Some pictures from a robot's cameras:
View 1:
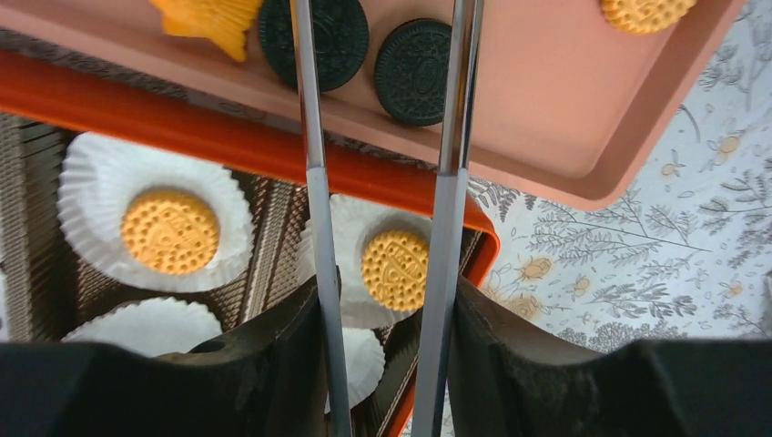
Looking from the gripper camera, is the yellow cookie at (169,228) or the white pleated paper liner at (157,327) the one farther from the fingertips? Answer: The white pleated paper liner.
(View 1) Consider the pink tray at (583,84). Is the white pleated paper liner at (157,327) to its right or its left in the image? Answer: Left.
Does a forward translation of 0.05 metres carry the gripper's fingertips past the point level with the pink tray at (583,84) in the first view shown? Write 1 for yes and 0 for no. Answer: 0
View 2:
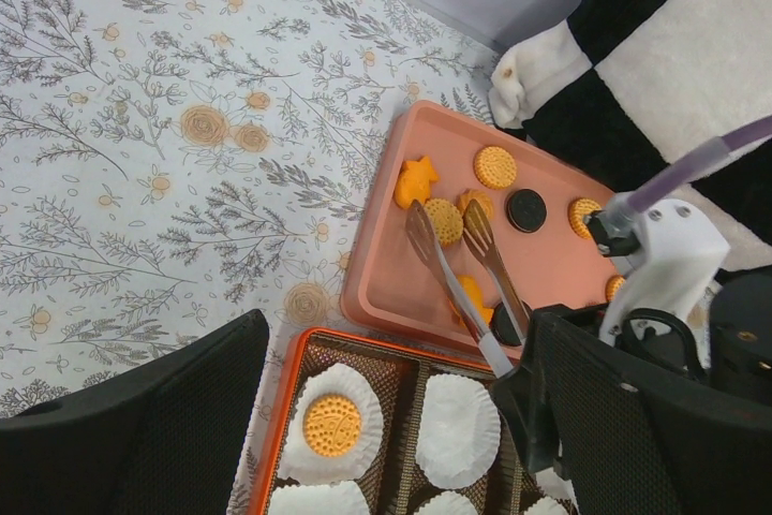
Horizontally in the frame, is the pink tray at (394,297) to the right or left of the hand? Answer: Left.
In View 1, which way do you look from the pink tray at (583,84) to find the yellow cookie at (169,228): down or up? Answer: Down.
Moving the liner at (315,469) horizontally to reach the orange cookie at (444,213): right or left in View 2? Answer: Right.
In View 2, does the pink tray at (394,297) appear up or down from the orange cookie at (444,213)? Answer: Down.
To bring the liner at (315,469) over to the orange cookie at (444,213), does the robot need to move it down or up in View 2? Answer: Up.
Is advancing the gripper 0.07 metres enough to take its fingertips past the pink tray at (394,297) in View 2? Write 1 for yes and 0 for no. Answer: 0
